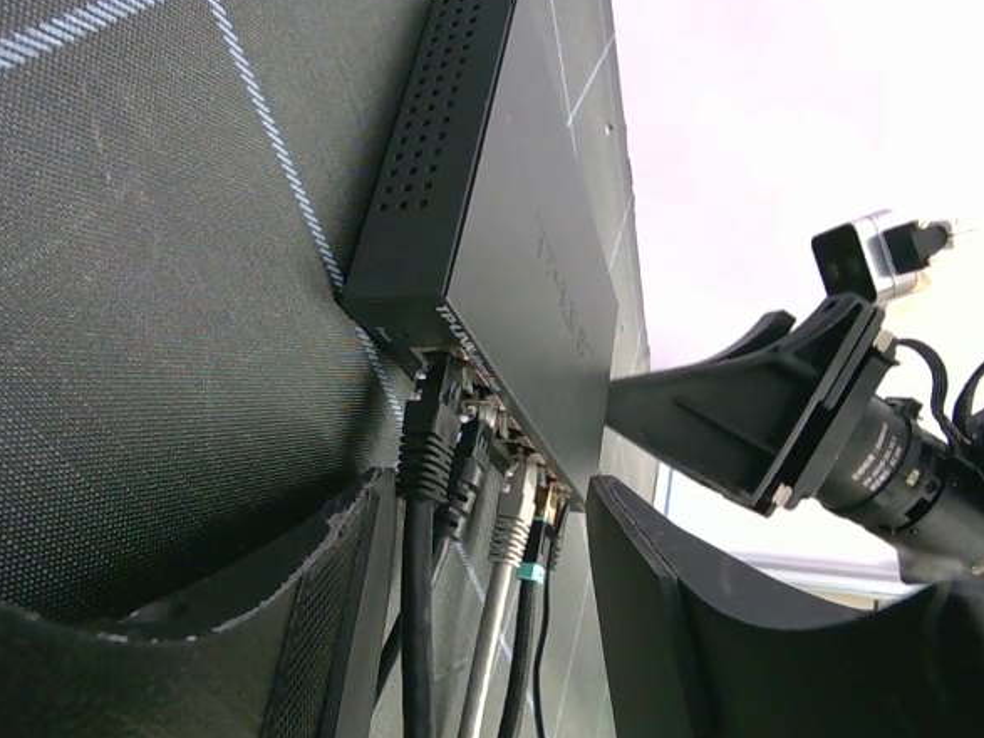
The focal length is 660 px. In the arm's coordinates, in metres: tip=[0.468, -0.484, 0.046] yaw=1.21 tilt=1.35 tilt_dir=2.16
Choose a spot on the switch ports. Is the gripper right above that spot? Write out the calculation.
Switch ports: pixel (490, 410)
Spot straight below the gripper: (453, 475)
Gap right in the image: about 0.020 m
Gap up in the image: about 0.016 m
Image right, in the arm's axes = (cos(yaw), sin(yaw)) = (cos(1.21), sin(1.21)) = (0.353, 0.936)
Image up, in the arm's axes = (-sin(yaw), cos(yaw)) = (-0.936, 0.353)
Move = gap right * image right + gap up * image up = 0.020 * (0.353, 0.936) + 0.016 * (-0.936, 0.353) = (-0.008, 0.024) m
Goal = tip + move = (0.468, -0.484) + (-0.008, 0.024) = (0.460, -0.460) m
Distance to move = sqrt((-0.008)^2 + 0.024^2) = 0.025 m
Lined up (within 0.02 m)? 0.025 >= 0.02, so no
